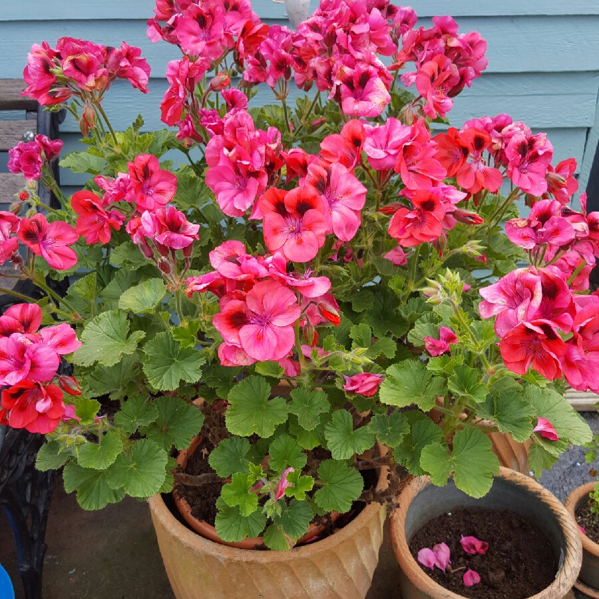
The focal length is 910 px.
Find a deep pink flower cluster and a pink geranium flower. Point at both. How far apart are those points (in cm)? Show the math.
Deep pink flower cluster: pixel (261, 305), depth ≈ 63.2 cm
Pink geranium flower: pixel (260, 321), depth ≈ 64.2 cm
Gap across the image ≈ 1.2 cm
Depth gap = 64.2 − 63.2 = 1.0 cm
Distance = √(gap across the image² + depth gap²) = √(1.2² + 1.0²) = 1.6 cm
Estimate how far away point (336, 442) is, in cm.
75.7
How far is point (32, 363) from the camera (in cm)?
66.1
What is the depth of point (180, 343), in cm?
75.0
